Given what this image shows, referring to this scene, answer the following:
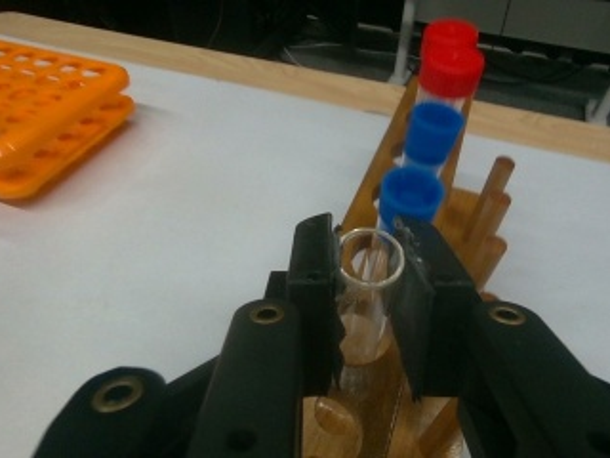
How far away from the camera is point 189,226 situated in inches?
10.52

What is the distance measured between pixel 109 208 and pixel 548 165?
31.9 centimetres

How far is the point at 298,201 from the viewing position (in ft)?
0.93

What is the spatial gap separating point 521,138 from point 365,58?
1.65m

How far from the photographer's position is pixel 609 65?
1.72 metres

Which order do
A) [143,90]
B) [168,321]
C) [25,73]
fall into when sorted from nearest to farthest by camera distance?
[168,321]
[25,73]
[143,90]

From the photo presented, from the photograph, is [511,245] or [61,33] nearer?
[511,245]

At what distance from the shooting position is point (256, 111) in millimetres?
363

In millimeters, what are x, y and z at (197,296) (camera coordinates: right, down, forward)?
(-59, 37, 230)

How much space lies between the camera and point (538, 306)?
8.75 inches

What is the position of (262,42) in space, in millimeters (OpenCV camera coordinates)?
(-175, -766, 1708)

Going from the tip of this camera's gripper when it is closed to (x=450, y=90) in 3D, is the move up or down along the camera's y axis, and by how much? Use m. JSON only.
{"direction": "up", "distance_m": 0.053}

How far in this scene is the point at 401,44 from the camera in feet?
5.13

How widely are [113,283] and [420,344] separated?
0.21 m

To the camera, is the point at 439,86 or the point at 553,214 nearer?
the point at 439,86

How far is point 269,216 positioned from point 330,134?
104 millimetres

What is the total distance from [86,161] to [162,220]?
95 mm

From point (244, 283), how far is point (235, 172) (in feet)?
0.33

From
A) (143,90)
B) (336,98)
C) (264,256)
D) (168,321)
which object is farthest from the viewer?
(336,98)

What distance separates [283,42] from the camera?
1.89 metres

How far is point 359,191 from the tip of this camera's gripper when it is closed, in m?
0.05

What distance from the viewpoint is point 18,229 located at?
0.872ft

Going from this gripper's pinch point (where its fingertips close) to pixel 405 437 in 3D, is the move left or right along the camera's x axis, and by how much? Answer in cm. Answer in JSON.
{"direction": "right", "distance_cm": 2.7}

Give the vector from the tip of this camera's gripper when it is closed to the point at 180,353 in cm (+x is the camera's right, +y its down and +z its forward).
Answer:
(-7.5, 5.5, 9.5)

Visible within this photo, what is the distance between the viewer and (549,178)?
0.30 m

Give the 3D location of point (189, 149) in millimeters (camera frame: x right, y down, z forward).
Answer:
(-89, -61, 325)

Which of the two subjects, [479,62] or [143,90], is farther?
[143,90]
